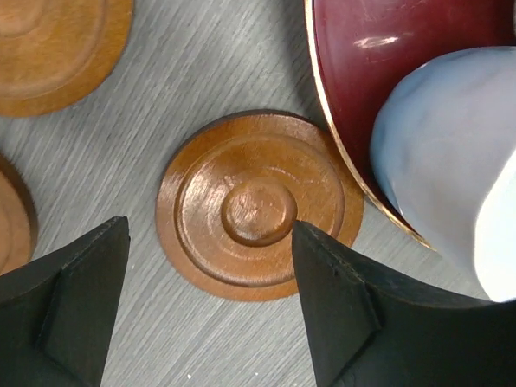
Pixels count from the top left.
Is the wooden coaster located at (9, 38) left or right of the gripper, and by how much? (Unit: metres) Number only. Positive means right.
-0.086
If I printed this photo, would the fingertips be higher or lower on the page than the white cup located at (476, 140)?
lower
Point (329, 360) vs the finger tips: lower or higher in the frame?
lower
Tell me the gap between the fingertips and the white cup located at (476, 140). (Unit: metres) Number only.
0.095
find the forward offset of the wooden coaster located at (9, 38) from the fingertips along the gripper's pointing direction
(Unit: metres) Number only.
0.067
